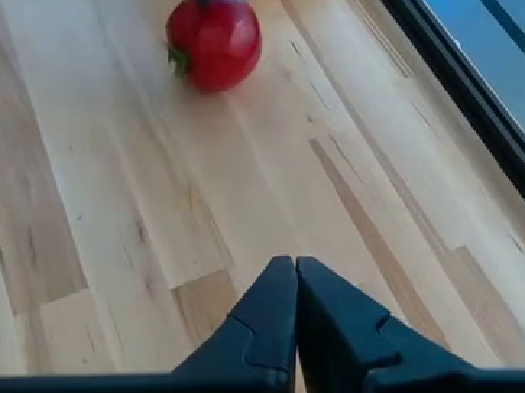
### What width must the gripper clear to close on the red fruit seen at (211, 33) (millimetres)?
64

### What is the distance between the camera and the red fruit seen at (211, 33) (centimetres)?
31.0

